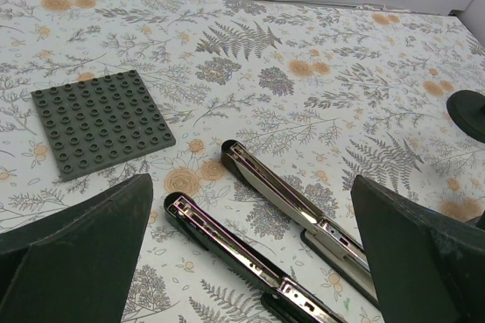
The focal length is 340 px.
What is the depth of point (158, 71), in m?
0.482
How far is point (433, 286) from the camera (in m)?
0.083
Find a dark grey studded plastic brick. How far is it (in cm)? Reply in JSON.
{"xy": [103, 122], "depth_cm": 39.8}
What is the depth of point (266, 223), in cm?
38.8
